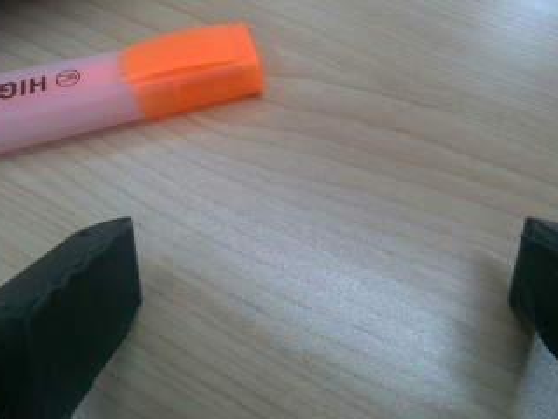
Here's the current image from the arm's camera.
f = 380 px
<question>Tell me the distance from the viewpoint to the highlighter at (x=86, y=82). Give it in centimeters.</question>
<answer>11.3 cm.</answer>
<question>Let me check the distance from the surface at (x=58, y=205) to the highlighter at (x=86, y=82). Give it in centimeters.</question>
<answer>3.7 cm.</answer>
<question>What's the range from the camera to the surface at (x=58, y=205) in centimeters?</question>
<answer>11.1 cm.</answer>
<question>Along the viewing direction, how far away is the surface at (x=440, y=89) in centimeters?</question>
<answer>12.6 cm.</answer>
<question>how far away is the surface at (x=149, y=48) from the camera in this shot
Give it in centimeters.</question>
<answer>11.8 cm.</answer>
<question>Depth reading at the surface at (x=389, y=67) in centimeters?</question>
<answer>13.2 cm.</answer>
